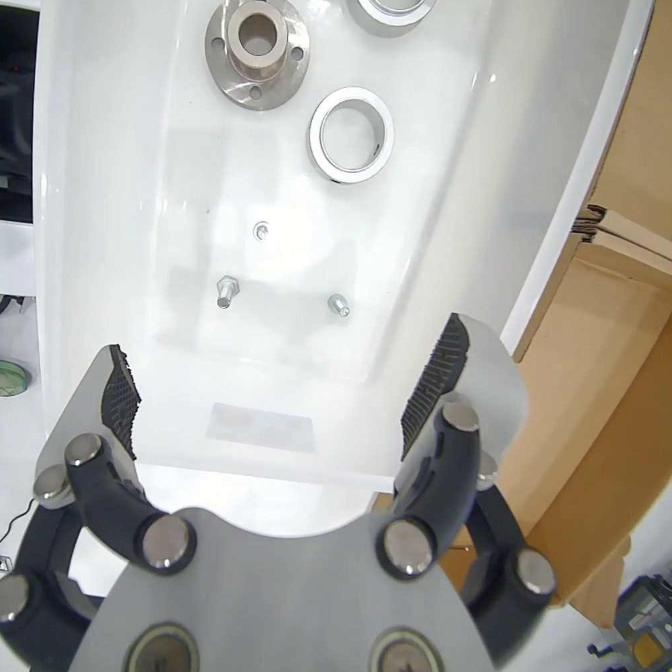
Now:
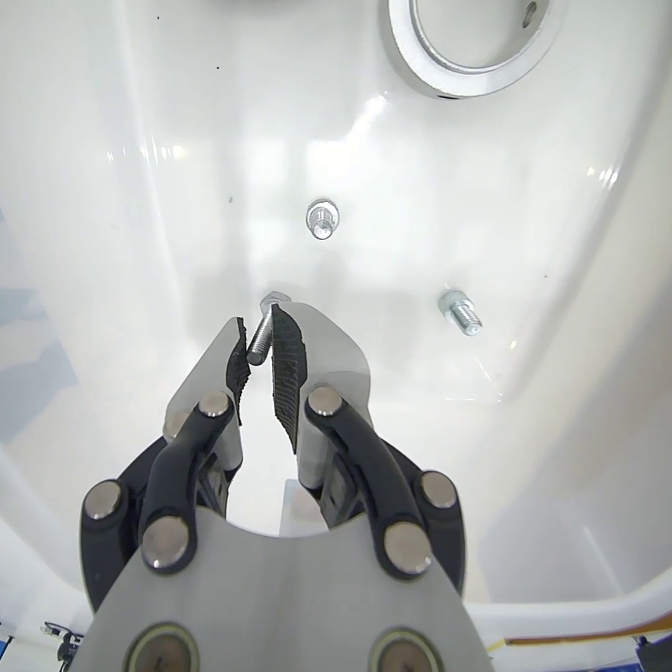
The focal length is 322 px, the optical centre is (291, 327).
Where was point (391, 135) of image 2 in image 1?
[305, 195]
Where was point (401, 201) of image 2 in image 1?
[308, 233]
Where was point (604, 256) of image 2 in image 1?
[420, 285]
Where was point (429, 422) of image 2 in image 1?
[318, 397]
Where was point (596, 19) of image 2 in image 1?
[410, 158]
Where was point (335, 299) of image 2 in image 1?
[261, 289]
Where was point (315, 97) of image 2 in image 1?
[266, 166]
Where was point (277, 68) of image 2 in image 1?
[249, 146]
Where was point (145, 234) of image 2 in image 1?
[139, 221]
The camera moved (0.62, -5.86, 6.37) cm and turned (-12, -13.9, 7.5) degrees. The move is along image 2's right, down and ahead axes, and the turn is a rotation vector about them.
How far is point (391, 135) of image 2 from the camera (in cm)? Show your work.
In image 1: (305, 195)
Lens distortion: small
With the camera's turn undone = (305, 195) rotated by (12, 13.9, -7.5) degrees = (367, 94)
Disparity in y = 94 - 135 = -41 px
Pixels from centre = 94 - 327 = -233 px
Depth = (focal length * move down - pixels from centre * move ahead) / disparity = (322 * (-5.86) - (-233) * 6.37) / (-41) = (-1886.92 - (-1484.21)) / (-41) = -402.71 / (-41) = 9.8 cm
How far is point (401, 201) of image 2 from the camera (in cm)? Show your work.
In image 1: (308, 233)
Lens distortion: small
With the camera's turn undone = (308, 233) rotated by (12, 13.9, -7.5) degrees = (375, 141)
Disparity in y = 141 - 201 = -60 px
Pixels from centre = 141 - 327 = -186 px
Depth = (focal length * move down - pixels from centre * move ahead) / disparity = (322 * (-5.86) - (-186) * 6.37) / (-60) = (-1886.92 - (-1184.82)) / (-60) = -702.1 / (-60) = 11.7 cm
